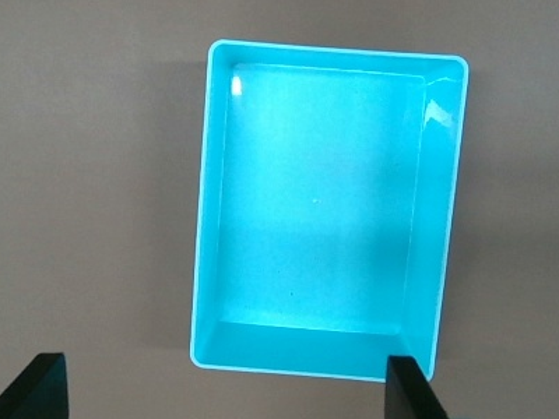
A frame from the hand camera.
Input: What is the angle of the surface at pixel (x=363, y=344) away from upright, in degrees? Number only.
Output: 4
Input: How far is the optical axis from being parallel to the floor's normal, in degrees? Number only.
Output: 10
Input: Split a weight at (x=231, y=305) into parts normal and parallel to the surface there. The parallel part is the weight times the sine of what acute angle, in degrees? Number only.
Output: 3
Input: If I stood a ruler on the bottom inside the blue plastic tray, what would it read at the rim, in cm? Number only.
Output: 9
